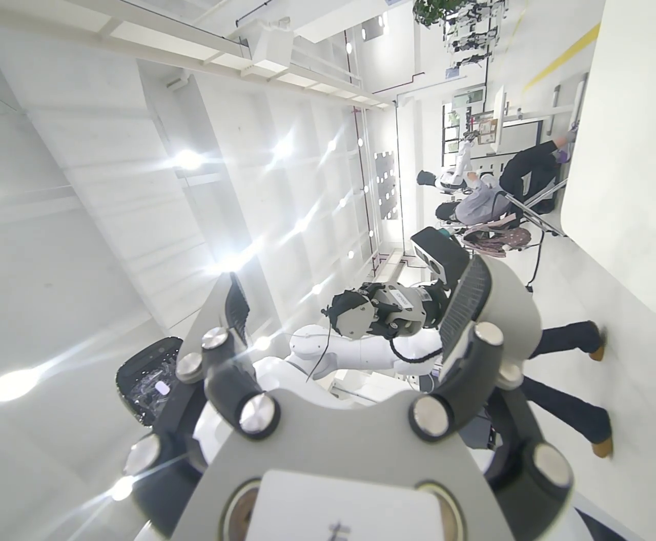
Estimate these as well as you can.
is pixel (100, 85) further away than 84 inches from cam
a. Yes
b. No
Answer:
a
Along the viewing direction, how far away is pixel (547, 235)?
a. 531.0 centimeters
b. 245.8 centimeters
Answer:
b
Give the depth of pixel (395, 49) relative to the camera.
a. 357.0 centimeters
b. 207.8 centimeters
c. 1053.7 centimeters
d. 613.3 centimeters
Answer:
d
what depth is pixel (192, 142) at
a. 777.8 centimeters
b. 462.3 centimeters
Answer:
b
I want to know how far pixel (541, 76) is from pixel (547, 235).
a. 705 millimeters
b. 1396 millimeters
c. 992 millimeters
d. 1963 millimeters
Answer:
d
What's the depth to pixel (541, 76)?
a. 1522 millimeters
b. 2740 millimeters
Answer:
b
